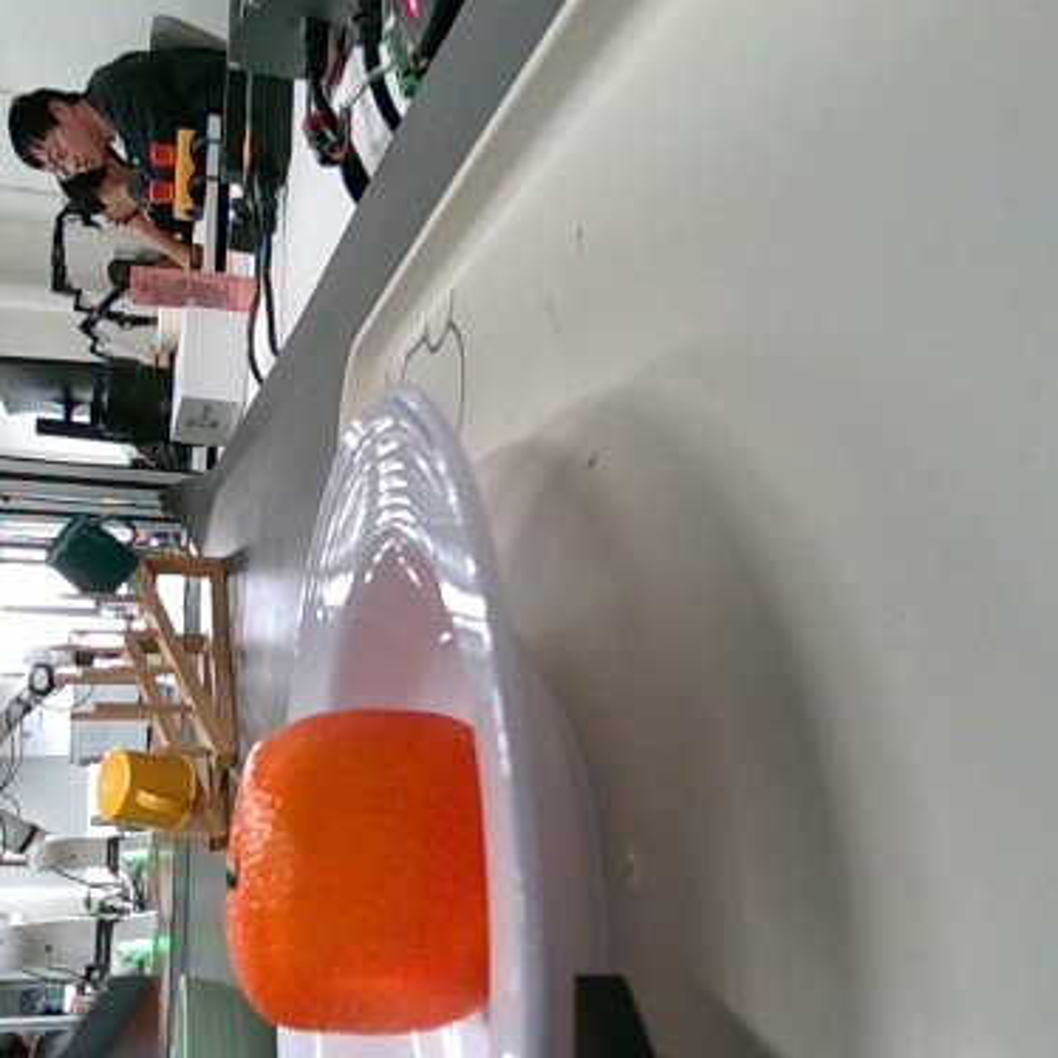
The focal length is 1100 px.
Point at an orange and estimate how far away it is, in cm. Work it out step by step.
Position in the image: (360, 878)
Opposite edges: (357, 711), (357, 1031)
Size in the image = 1031 - 711 = 320 px
Actual size ~ 6.3 cm
Depth = focal length * actual size / size in the image = 1100 * 6.3 / 320 = 21.7 cm
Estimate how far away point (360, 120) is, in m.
0.47
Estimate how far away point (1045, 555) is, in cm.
10.3
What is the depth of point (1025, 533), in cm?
10.6
